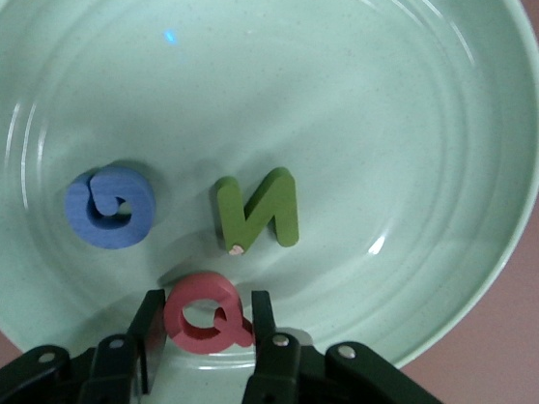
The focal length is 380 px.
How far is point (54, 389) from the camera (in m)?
0.103
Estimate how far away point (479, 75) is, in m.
0.128
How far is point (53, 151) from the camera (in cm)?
12.8
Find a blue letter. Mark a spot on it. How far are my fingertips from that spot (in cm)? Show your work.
Where the fingertips would meet: at (207, 309), depth ≈ 16.4 cm
Blue letter: at (111, 206), depth ≈ 13.3 cm
Forward = object depth − fingertip depth = 13.3 − 16.4 = -3.1 cm
Right of the fingertips ≈ -3.2 cm
Down from the fingertips ≈ -4.8 cm
Straight-line distance = √(forward² + right² + down²) = √((-3.1)² + (-3.2)² + (-4.8)²) = 6.5 cm
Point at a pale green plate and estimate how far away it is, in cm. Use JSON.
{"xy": [307, 55], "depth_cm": 12.6}
